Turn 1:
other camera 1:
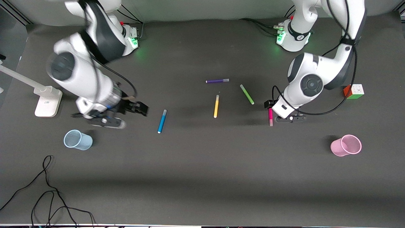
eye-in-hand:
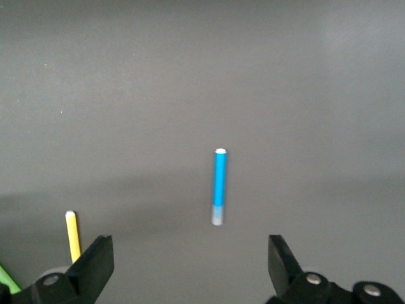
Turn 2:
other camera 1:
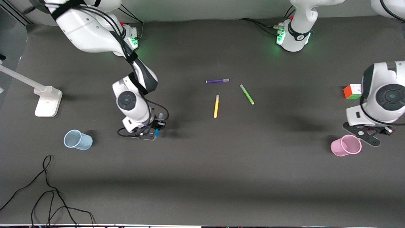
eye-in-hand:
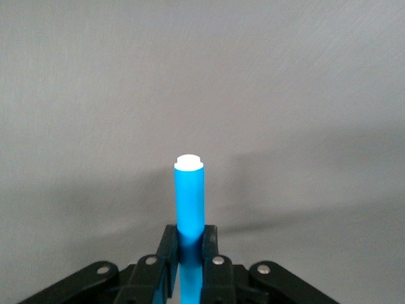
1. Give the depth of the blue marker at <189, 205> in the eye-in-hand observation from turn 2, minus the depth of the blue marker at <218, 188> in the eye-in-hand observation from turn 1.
-0.317 meters.
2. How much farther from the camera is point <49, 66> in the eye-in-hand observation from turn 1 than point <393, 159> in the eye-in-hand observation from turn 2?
0.249 meters.
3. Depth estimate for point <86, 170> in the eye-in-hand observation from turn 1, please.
0.484 meters.
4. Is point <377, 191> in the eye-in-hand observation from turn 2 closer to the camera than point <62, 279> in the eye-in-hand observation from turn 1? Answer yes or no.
No.
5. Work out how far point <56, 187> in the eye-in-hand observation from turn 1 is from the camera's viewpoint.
0.499 meters.
